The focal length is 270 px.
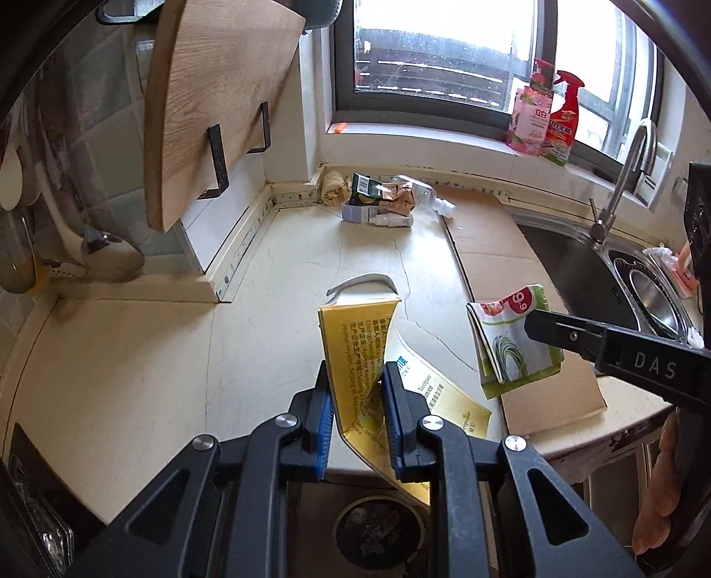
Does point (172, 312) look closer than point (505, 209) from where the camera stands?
Yes

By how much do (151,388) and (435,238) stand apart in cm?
46.2

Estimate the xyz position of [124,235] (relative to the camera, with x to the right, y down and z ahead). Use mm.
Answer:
(-301, -86, 260)

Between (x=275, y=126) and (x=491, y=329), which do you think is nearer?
(x=491, y=329)

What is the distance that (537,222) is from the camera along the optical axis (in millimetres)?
514

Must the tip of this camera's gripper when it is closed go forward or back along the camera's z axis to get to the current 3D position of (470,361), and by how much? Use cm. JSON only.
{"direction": "forward", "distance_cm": 15.0}

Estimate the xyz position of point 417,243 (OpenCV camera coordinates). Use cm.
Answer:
(9.8, -9.0, 41.6)

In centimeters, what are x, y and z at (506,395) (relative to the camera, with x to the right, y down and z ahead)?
(15.8, 9.7, 24.4)

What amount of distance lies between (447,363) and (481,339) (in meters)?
0.145

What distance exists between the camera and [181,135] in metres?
0.159

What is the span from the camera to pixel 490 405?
0.800 ft

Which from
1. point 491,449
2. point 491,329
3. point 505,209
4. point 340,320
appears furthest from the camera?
point 505,209

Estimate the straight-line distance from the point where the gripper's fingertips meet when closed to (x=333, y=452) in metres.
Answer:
0.137

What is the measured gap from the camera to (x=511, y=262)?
382 millimetres

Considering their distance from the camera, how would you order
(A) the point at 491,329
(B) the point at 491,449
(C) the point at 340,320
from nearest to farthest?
(B) the point at 491,449 → (C) the point at 340,320 → (A) the point at 491,329

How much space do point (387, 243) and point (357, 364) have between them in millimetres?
340

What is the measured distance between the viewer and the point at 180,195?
20.5cm

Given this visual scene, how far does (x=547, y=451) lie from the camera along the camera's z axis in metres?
0.203

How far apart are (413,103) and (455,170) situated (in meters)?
0.216

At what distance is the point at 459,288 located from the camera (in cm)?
35.3

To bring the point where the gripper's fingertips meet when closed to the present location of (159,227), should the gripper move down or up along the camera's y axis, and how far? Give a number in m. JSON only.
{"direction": "up", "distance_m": 0.102}

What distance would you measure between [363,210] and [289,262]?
0.148m

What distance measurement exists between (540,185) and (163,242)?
768 mm

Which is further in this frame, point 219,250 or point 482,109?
point 482,109

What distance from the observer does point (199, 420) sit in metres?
0.234

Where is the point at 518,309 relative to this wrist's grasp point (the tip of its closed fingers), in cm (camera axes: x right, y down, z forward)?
(10.1, -3.0, 1.8)

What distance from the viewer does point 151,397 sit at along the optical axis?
0.244 meters
